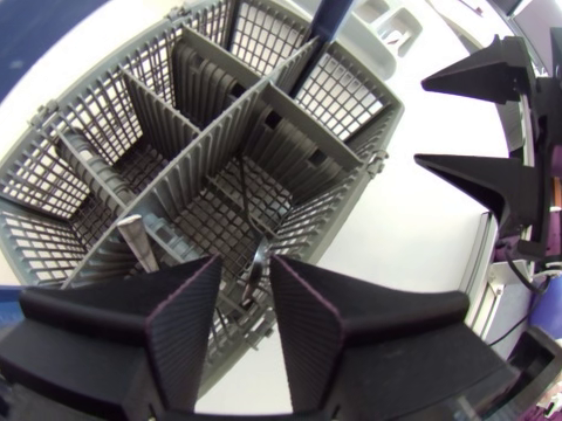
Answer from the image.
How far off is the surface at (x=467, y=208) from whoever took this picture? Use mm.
Approximately 336mm
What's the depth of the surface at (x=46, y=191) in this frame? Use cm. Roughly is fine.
Approximately 14cm
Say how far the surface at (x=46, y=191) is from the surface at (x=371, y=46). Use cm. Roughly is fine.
Approximately 41cm
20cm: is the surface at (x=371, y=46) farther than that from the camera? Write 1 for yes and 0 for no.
1
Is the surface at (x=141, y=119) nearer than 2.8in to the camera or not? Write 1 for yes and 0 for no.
0
